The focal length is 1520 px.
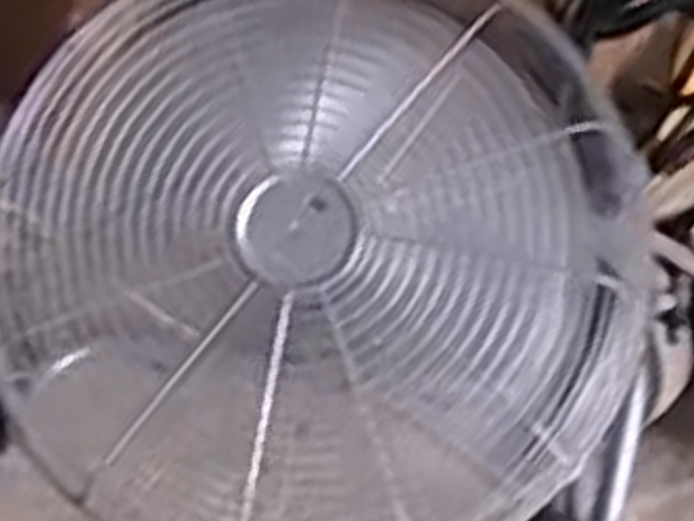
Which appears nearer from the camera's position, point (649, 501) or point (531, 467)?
point (531, 467)

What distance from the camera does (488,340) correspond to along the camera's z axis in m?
0.988

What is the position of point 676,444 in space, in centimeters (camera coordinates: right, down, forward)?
(27.1, 15.1, 126.8)

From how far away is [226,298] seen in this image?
987 mm

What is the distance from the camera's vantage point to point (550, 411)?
3.278ft

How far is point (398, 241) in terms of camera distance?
38.09 inches

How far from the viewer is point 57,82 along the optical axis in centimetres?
100.8

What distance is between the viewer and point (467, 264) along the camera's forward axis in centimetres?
97.2

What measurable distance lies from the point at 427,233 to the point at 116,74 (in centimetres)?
24.2

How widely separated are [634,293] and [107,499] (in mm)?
420

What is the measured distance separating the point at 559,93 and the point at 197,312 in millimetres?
289

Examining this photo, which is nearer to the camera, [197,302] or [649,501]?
[197,302]

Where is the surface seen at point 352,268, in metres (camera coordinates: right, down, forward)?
(0.003, 0.005, 0.967)

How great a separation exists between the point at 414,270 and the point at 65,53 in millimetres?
278

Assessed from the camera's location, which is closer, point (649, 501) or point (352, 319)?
point (352, 319)

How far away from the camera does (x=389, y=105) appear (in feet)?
3.312

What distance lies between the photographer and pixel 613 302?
981 mm

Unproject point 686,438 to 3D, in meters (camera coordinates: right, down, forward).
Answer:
(0.281, 0.147, 1.275)

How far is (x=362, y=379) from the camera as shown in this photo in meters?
0.990

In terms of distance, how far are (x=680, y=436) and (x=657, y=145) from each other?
1.129 ft

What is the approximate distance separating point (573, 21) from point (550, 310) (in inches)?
9.36
